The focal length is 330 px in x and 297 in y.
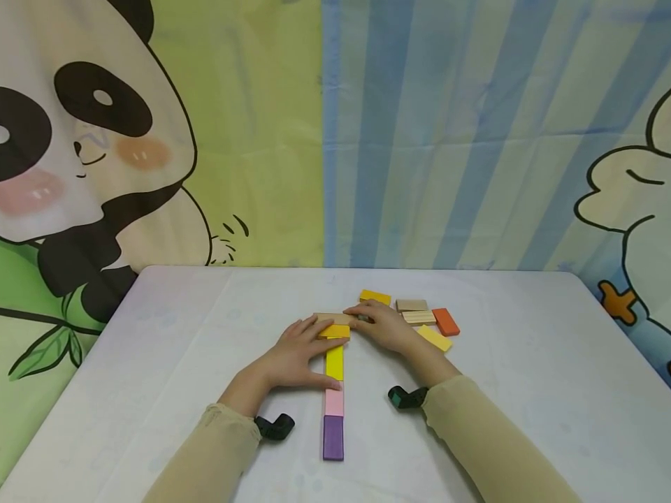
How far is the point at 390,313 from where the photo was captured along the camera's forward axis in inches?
24.28

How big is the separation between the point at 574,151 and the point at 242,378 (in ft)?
2.298

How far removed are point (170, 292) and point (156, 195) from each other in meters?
0.231

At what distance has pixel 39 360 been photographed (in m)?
0.470

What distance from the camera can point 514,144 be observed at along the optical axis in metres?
0.588

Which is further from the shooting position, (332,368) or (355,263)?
(355,263)

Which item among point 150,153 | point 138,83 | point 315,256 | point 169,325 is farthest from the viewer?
point 315,256

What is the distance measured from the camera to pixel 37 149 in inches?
17.68

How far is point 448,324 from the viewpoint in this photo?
0.645 m

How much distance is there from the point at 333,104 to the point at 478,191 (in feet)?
1.065

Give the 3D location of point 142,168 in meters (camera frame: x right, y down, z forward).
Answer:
(-0.368, -0.176, 0.592)

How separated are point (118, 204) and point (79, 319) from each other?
0.857ft

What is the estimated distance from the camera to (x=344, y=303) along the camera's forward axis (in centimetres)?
68.5

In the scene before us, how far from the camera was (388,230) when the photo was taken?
2.268ft

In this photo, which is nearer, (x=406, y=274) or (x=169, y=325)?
(x=169, y=325)

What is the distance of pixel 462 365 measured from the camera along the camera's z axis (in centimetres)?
58.8

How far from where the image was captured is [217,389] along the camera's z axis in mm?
529

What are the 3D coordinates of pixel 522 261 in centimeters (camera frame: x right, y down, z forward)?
(41.1, 2.5, 77.2)

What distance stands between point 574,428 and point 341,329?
0.378 meters

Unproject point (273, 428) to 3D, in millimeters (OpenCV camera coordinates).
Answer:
(-90, 286, 468)

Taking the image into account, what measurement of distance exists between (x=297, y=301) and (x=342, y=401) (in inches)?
9.37

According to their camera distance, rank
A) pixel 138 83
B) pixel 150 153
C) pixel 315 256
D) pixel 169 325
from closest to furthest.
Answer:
pixel 138 83, pixel 150 153, pixel 169 325, pixel 315 256
